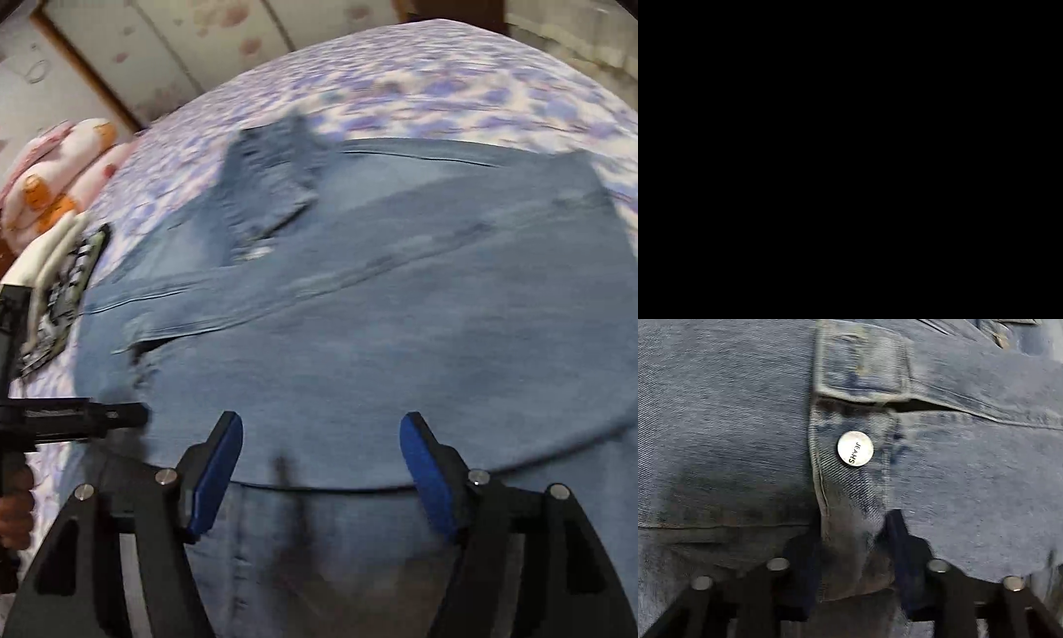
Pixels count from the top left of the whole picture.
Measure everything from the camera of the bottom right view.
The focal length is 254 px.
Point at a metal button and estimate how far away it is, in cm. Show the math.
Position in the image: (855, 448)
Opposite edges: (838, 440), (872, 457)
Apparent size = sqrt((872 - 838)**2 + (457 - 440)**2) = 38 px
Real size ~ 1.5 cm
Depth = focal length * real size / apparent size = 254 * 1.5 / 38 = 10.0 cm
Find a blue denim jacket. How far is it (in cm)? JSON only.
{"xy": [711, 405], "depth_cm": 8.8}
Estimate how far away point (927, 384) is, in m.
0.11
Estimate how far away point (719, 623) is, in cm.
5.5
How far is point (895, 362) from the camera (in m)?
0.10
